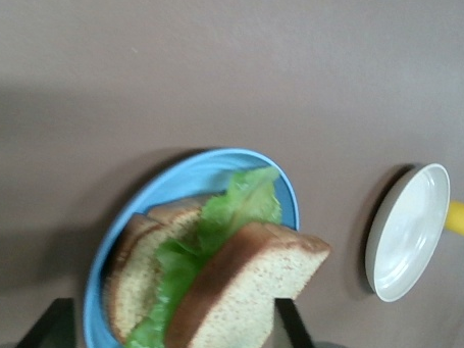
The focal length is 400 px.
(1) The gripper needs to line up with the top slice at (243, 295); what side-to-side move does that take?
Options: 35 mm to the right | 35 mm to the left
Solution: 35 mm to the right
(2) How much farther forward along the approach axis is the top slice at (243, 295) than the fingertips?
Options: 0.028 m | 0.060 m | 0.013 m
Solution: 0.060 m
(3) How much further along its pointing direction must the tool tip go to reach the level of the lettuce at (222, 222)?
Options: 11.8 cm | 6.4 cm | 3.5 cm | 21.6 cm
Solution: 11.8 cm
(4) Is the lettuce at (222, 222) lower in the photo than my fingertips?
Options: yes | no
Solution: no
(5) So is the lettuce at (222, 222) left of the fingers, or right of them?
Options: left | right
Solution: right
